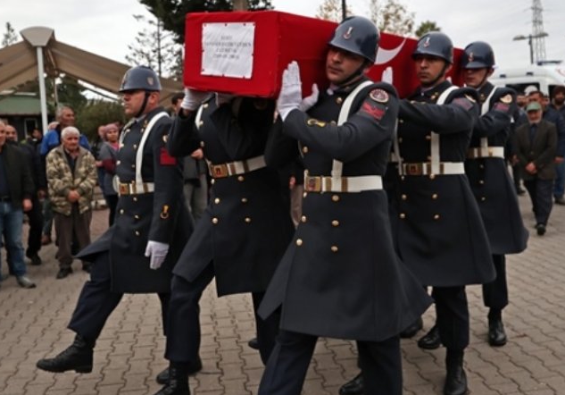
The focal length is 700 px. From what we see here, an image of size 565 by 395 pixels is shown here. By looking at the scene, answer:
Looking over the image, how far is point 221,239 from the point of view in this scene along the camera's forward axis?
12.9 ft

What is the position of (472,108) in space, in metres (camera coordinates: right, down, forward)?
(1.12, -0.52, 4.14)

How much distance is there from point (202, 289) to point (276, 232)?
1.74 feet

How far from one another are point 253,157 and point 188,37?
29.1 inches

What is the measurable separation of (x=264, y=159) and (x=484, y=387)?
6.70 ft

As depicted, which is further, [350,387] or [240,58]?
[350,387]

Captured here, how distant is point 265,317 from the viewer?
3.37 metres

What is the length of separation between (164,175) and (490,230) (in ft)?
7.77

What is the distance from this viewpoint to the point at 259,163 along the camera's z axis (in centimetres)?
396

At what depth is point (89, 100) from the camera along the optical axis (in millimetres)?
40198

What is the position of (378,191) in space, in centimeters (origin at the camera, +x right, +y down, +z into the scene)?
(46, -3, 338)

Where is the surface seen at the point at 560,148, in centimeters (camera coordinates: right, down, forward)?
(475, -83, 1207)

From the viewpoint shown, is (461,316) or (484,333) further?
(484,333)

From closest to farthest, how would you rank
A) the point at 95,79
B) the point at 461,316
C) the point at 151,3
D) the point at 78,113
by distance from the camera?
1. the point at 461,316
2. the point at 95,79
3. the point at 151,3
4. the point at 78,113

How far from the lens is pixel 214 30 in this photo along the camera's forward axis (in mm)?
3645

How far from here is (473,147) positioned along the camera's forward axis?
17.0 ft

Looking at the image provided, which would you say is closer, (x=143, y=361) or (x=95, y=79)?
(x=143, y=361)

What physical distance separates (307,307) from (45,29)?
1124cm

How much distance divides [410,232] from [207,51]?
1720mm

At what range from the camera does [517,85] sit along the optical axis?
19731 millimetres

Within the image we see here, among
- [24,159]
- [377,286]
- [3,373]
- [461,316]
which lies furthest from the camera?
[24,159]

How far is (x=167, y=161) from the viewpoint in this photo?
4.36 metres

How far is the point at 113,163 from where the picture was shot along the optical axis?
403 inches
